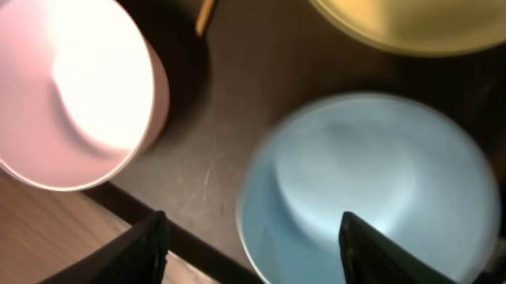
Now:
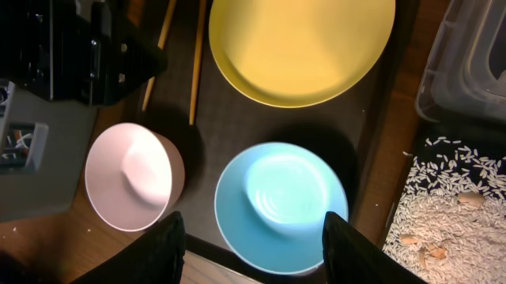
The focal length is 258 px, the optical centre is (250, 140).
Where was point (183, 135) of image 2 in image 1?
[179, 50]
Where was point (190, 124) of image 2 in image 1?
[198, 32]
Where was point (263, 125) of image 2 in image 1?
[320, 69]
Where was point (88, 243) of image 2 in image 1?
out of view
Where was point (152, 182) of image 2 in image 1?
[109, 114]
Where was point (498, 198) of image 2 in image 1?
out of view
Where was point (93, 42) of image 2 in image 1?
out of view
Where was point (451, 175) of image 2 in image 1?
out of view
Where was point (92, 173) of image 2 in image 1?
out of view
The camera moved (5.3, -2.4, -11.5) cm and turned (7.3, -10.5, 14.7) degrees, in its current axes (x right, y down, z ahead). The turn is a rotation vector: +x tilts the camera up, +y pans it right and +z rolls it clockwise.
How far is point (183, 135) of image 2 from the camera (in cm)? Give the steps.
Same point in image 1: (179, 50)
Lens distortion: small
Without the rotation = (179, 50) rotated by (-7.3, 10.5, -14.7) degrees = (214, 101)
Disparity in y = 101 - 135 = -34 px
Pixels from centre = 101 - 140 = -39 px
Depth = (focal length * move down - pixels from centre * move ahead) / disparity = (258 * (-2.4) - (-39) * (-11.5)) / (-34) = (-619.2 - 448.5) / (-34) = -1067.7 / (-34) = 31.4 cm
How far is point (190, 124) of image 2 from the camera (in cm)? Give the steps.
Same point in image 1: (198, 32)
Lens distortion: small
Without the rotation = (198, 32) rotated by (-7.3, 10.5, -14.7) degrees = (227, 80)
Disparity in y = 80 - 124 = -44 px
Pixels from centre = 80 - 140 = -60 px
Depth = (focal length * move down - pixels from centre * move ahead) / disparity = (258 * (-2.4) - (-60) * (-11.5)) / (-44) = (-619.2 - 690) / (-44) = -1309.2 / (-44) = 29.8 cm
